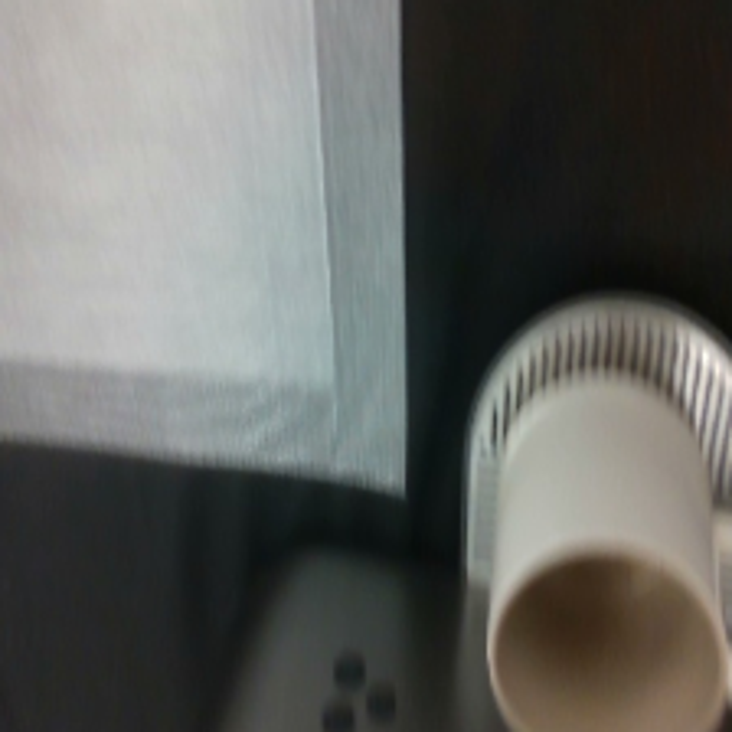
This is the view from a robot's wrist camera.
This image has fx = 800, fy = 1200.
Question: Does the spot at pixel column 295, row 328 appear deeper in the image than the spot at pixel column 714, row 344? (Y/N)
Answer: Y.

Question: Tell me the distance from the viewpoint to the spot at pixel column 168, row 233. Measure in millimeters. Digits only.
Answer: 440

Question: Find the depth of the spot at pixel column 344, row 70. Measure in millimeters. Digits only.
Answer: 385

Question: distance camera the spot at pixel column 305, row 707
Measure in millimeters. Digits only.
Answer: 396

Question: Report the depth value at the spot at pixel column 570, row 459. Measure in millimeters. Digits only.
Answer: 349

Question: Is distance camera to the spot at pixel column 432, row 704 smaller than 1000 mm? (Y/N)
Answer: Y.

